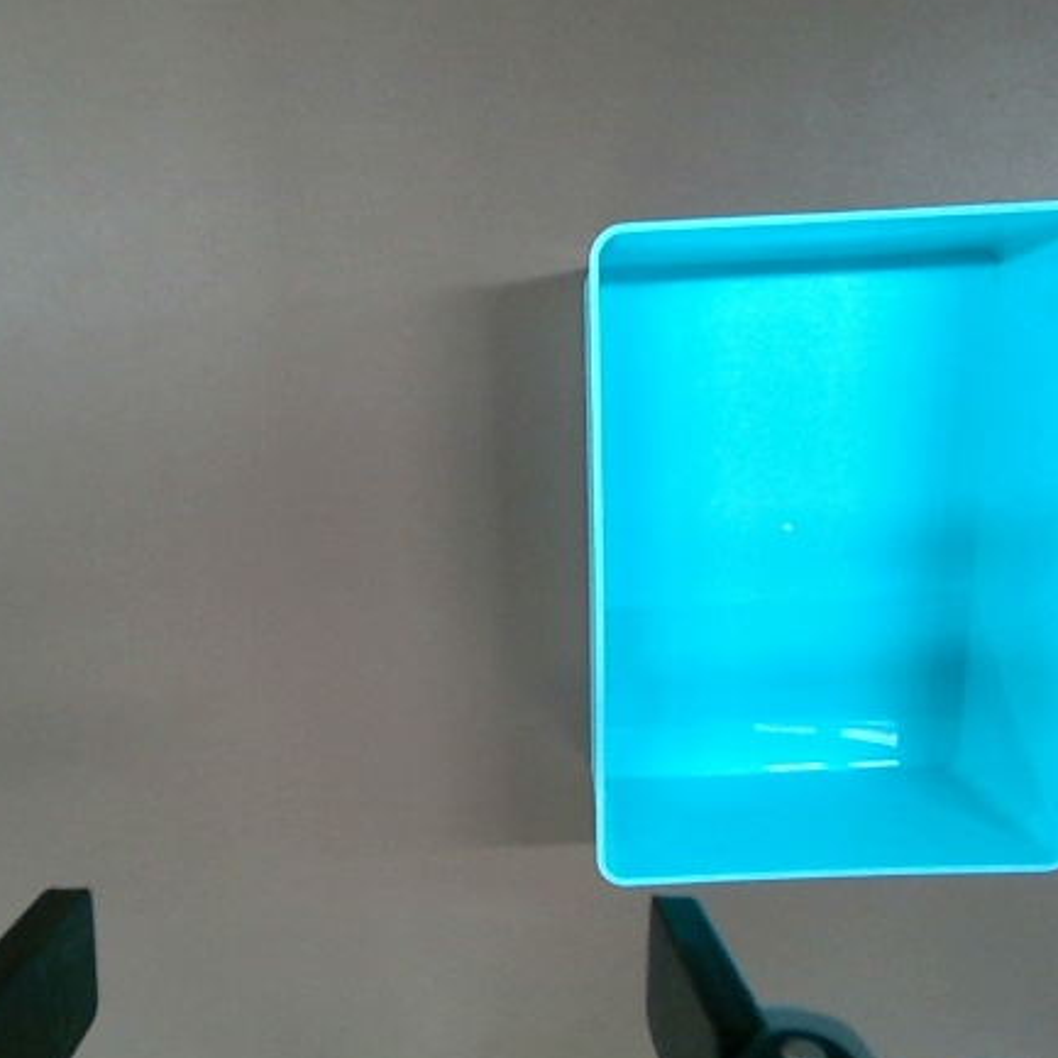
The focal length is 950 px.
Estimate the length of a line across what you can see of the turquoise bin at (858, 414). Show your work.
Actual size ≈ 32.0 cm
Edges: (868, 211), (877, 874)
Size in the image = √((877 − 868)² + (874 − 211)²) = 663 px
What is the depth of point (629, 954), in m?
0.603
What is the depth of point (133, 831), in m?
0.593
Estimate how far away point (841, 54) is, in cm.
48.1
